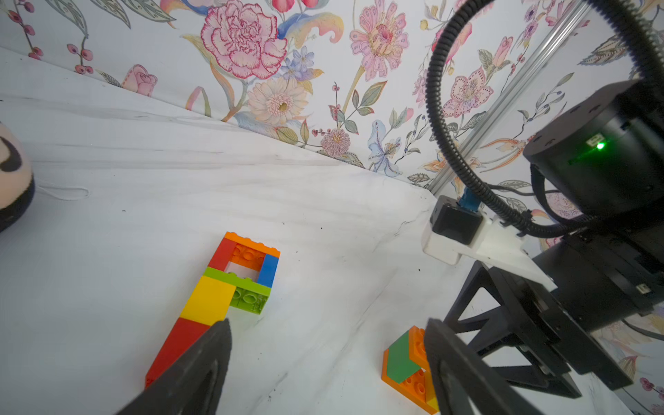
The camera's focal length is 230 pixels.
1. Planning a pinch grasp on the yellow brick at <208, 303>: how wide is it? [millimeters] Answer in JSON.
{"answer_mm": 31}
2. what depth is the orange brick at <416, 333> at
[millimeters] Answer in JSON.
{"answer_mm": 233}
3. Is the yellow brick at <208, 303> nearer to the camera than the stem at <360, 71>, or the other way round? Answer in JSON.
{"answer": "yellow brick"}
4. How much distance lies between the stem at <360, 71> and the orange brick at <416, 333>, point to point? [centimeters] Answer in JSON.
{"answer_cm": 54.8}
